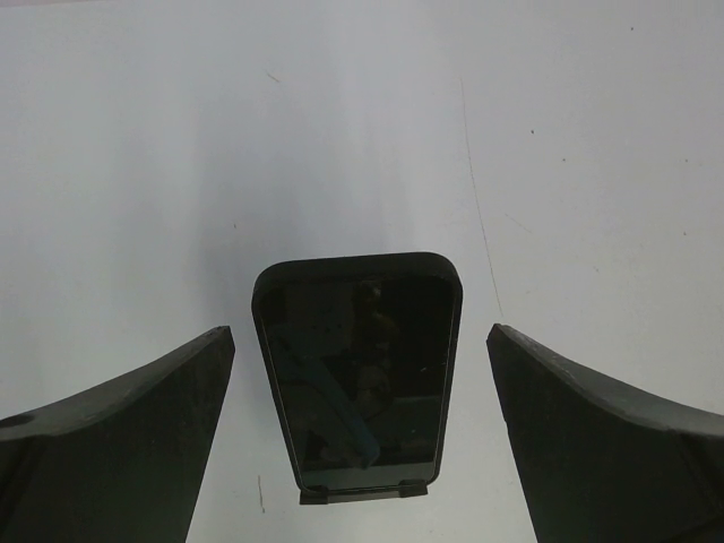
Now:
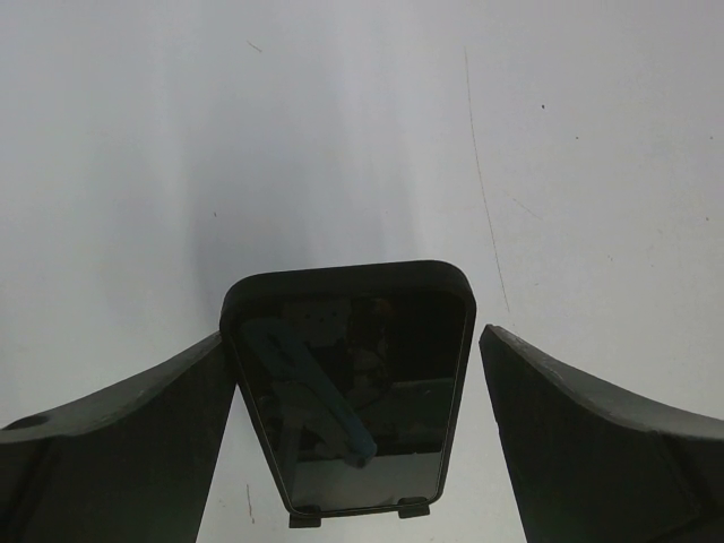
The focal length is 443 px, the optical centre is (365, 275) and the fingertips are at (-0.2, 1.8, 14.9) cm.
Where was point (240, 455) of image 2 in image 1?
[251, 449]
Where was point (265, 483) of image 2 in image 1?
[275, 473]
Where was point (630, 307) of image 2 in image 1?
[616, 314]
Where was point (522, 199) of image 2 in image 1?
[513, 214]
